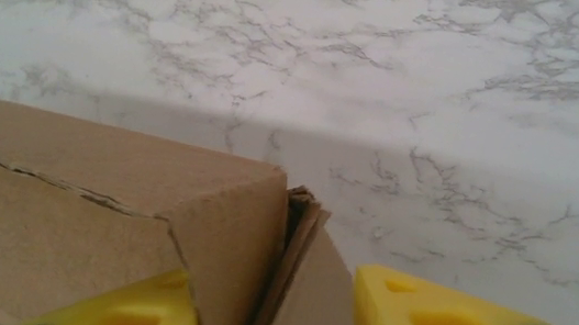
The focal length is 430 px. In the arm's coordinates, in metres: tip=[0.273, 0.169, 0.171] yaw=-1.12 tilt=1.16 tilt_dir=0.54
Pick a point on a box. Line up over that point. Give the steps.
Box: at (265, 267)
Spot straight below the gripper: (288, 284)
Gap right in the image ≈ -0.004 m
Gap up in the image ≈ 0.002 m
Image right, in the arm's axes = (cos(yaw), sin(yaw)) = (cos(-1.12), sin(-1.12)) = (0.436, -0.900)
Image up, in the arm's axes = (-sin(yaw), cos(yaw)) = (0.900, 0.436)
Move = gap right × image right + gap up × image up = -0.004 × (0.436, -0.900) + 0.002 × (0.900, 0.436) = (0.000, 0.004) m
Target = tip + move = (0.273, 0.169) + (0.000, 0.004) = (0.273, 0.173) m
Length of the move = √(0.000² + 0.004²) = 0.004 m
Already lined up (within 0.02 m)? 0.004 < 0.02, so yes
